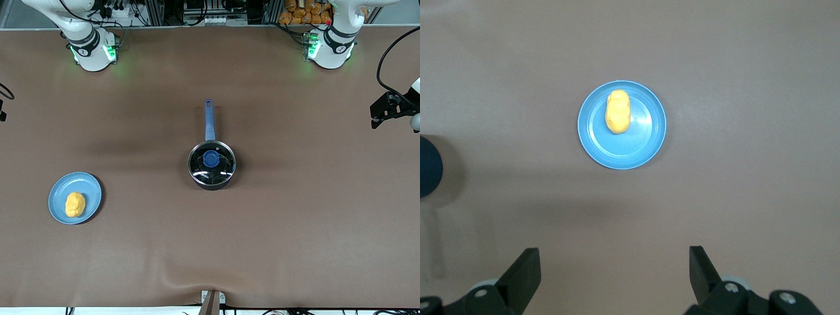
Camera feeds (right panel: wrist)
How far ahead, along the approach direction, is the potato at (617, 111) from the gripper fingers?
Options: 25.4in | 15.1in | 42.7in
15.1in
